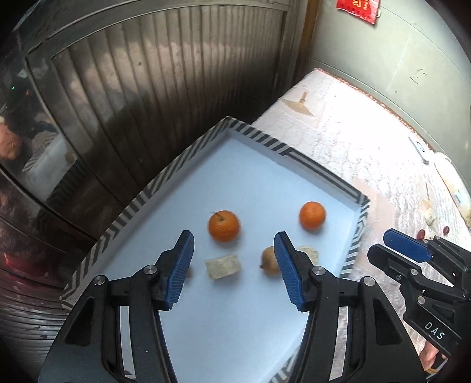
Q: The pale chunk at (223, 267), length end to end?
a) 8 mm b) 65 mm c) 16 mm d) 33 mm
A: d) 33 mm
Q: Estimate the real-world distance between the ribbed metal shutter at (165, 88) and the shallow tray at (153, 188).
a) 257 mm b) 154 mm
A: b) 154 mm
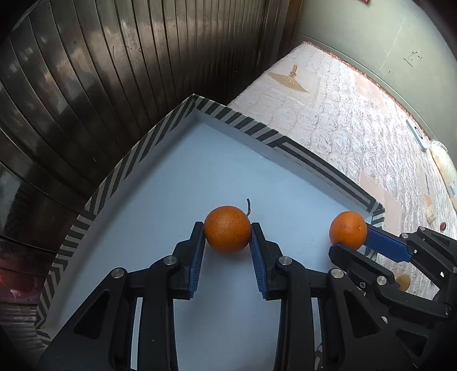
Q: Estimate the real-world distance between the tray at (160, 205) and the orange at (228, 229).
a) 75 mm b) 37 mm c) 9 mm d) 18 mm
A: a) 75 mm
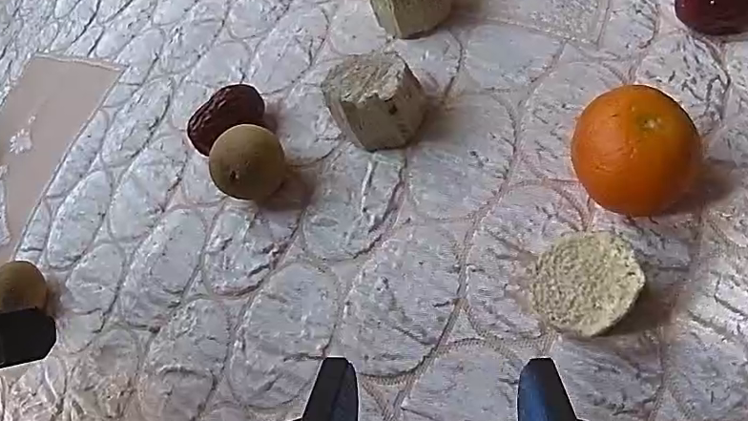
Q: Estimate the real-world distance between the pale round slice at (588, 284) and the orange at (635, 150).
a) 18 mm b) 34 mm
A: b) 34 mm
